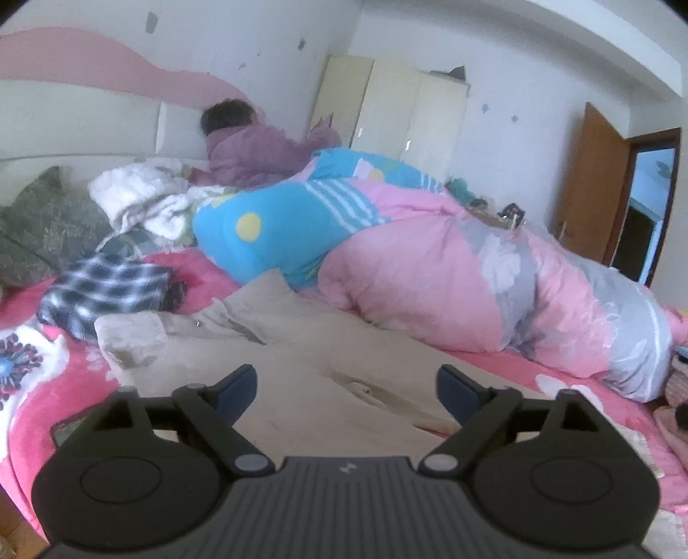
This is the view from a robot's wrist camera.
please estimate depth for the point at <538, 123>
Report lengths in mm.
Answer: ~2046 mm.
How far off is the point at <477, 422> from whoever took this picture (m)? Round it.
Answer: ~0.08 m.
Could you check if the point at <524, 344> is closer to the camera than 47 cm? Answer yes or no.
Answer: No.
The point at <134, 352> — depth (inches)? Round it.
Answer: ~13 in.
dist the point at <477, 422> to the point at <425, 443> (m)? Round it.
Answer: ~0.30 m.
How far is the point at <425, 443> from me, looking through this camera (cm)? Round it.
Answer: ~34 cm.
